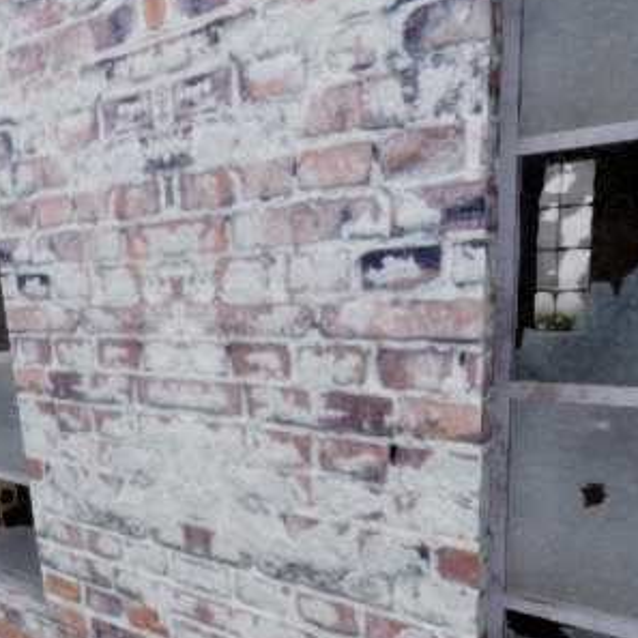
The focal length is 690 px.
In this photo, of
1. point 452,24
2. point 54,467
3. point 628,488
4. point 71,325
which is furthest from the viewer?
point 628,488

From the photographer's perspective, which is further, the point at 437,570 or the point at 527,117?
the point at 527,117

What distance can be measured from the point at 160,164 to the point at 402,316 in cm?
123

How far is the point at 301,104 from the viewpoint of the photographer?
102 inches

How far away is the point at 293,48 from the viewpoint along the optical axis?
257cm

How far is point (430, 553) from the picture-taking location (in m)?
2.52

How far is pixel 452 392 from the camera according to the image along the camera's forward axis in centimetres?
242

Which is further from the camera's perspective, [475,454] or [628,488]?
[628,488]

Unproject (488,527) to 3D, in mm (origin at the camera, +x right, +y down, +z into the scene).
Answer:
(582, 749, 2520)

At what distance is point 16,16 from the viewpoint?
3.25 meters

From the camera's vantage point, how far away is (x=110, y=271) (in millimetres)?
3149

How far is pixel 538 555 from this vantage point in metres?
6.97

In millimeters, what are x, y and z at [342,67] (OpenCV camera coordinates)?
(50, -818, 2494)

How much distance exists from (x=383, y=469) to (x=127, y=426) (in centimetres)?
133

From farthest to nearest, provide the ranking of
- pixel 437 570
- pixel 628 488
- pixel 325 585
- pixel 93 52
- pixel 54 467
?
1. pixel 628 488
2. pixel 54 467
3. pixel 93 52
4. pixel 325 585
5. pixel 437 570

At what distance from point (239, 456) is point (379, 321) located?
34.4 inches

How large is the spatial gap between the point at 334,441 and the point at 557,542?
5.45 metres

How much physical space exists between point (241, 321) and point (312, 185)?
596mm

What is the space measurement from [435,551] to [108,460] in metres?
1.69

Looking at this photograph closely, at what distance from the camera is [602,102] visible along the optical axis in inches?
300

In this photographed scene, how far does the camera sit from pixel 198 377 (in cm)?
296

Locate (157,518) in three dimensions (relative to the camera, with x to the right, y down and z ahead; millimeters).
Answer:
(-788, 982, 3198)

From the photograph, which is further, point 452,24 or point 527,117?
point 527,117
